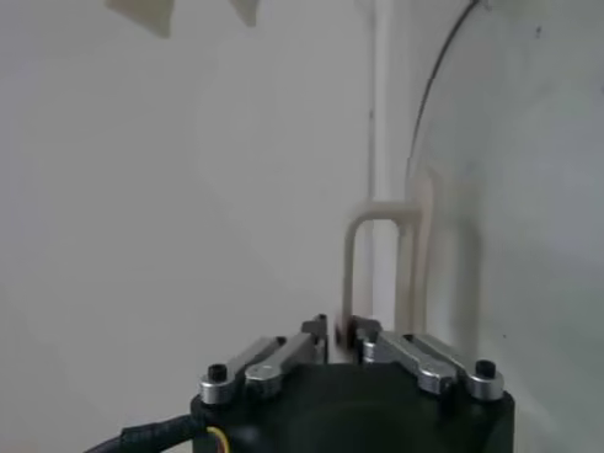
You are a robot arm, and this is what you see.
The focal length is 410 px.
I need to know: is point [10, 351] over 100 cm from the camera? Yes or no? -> no
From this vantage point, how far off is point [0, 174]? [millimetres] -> 584 mm
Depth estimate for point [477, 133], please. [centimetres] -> 21.1 cm
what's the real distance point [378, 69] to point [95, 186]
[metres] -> 0.422 m
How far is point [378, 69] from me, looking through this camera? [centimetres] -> 51.2 cm
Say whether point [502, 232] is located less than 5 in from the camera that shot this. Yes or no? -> no
